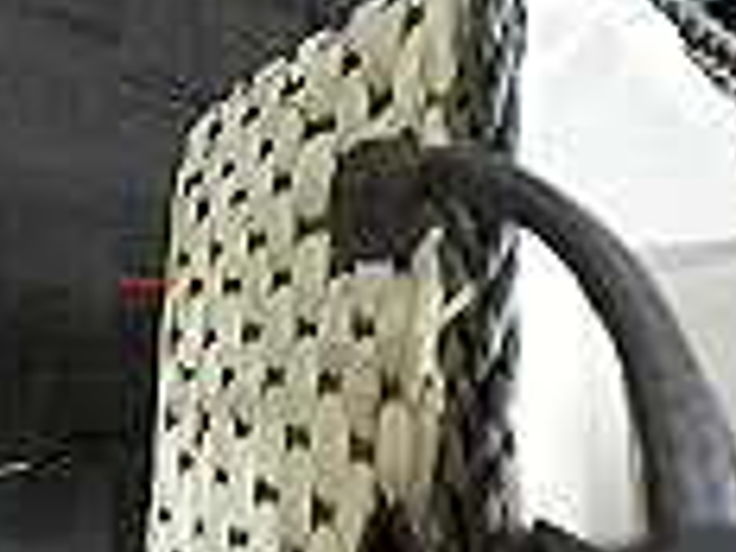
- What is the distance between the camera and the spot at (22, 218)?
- 81 cm
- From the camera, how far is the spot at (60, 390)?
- 78 cm
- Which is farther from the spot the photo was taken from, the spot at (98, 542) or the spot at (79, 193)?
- The spot at (79, 193)
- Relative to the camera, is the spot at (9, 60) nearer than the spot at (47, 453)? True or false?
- False
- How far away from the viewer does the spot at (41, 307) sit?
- 79 cm
